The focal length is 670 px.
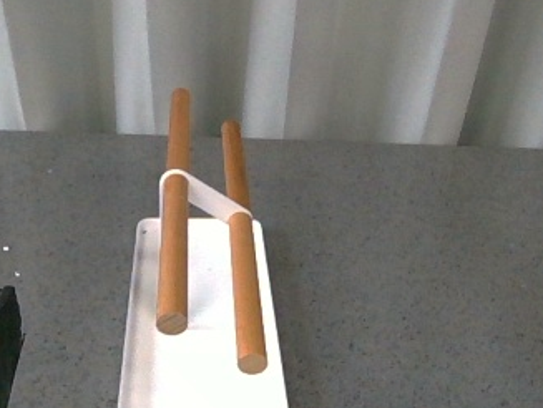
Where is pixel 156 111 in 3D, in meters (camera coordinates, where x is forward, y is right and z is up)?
(0.709, -0.125, 0.100)

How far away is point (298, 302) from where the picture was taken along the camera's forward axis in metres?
0.518

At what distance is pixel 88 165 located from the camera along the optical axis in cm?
67.2

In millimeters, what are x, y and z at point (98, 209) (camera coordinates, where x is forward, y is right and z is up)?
(604, -160, -5)

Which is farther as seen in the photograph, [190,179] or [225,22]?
[225,22]

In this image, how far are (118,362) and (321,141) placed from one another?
39.3cm

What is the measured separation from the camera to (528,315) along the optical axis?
1.744 feet

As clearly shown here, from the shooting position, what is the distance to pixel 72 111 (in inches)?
28.87

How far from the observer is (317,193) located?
0.661 metres

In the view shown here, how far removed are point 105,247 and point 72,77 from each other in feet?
0.820

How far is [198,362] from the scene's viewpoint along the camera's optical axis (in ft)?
1.490

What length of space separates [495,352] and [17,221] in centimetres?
40.7

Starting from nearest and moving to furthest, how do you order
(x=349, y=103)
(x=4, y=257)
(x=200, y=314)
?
(x=200, y=314) → (x=4, y=257) → (x=349, y=103)

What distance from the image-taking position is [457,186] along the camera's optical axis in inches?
27.45

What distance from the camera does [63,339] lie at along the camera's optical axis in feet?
1.514

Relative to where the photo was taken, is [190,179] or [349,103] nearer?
[190,179]

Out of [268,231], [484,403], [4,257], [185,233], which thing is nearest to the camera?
[185,233]

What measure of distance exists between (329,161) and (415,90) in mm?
123

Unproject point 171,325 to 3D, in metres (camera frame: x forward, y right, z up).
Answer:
(0.301, -0.046, -0.055)

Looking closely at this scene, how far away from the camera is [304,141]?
756 millimetres

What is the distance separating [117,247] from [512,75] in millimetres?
485

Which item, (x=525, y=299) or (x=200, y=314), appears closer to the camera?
(x=200, y=314)

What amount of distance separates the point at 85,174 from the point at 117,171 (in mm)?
32
